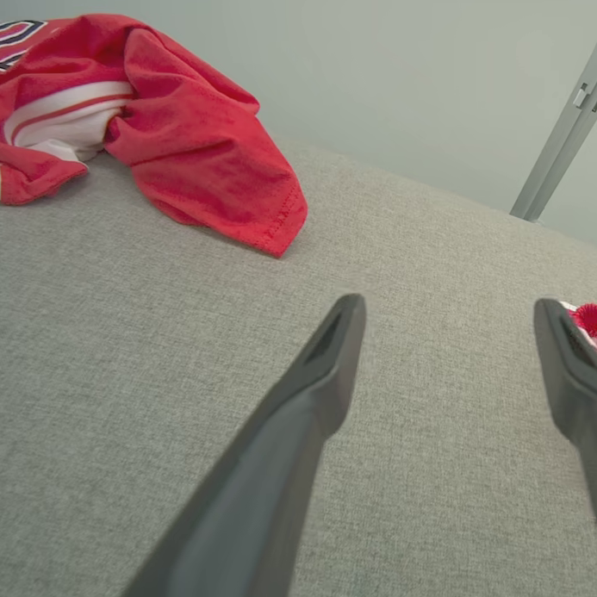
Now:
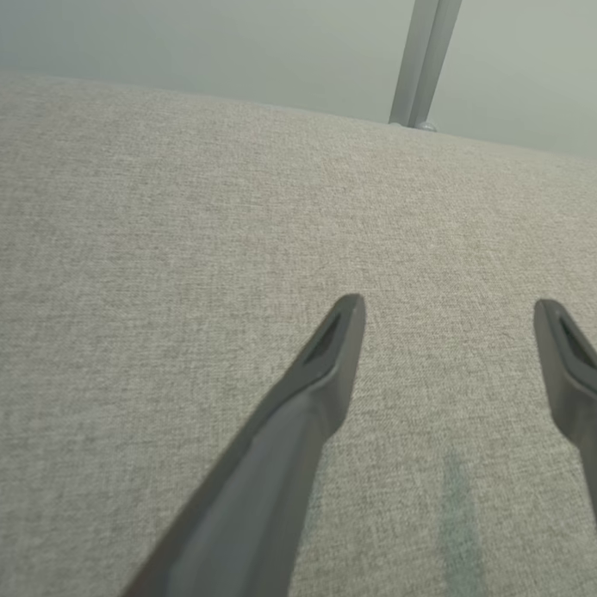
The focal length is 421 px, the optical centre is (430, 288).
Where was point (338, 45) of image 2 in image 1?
[488, 155]
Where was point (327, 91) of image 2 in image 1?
[471, 185]
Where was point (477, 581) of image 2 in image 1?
[548, 440]
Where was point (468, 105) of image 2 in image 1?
[576, 213]
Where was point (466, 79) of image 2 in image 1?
[579, 194]
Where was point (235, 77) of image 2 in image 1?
[410, 164]
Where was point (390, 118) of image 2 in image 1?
[513, 212]
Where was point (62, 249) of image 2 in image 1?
[369, 247]
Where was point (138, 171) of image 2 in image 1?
[394, 218]
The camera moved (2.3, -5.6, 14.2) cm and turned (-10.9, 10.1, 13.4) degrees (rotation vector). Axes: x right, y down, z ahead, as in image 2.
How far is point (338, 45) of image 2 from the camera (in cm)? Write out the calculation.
In image 1: (488, 155)
Lens distortion: small
Without the rotation = (488, 155) rotated by (10.9, -10.1, -13.4) degrees = (371, 59)
Parallax in x = 371 - 338 = 33 px
Pixels from centre = 371 - 430 = -59 px
Depth = (focal length · move right - pixels from centre · move ahead) / parallax = (421 · 2.3 - (-59) · 14.2) / 33 = (968.3 - (-837.8)) / 33 = 1806.1 / 33 = 54.7 cm
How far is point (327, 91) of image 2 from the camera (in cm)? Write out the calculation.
In image 1: (471, 185)
Lens distortion: small
Without the rotation = (471, 185) rotated by (10.9, -10.1, -13.4) degrees = (361, 96)
Parallax in x = 361 - 327 = 34 px
Pixels from centre = 361 - 430 = -69 px
Depth = (focal length · move right - pixels from centre · move ahead) / parallax = (421 · 2.3 - (-69) · 14.2) / 34 = (968.3 - (-979.8)) / 34 = 1948.1 / 34 = 57.3 cm
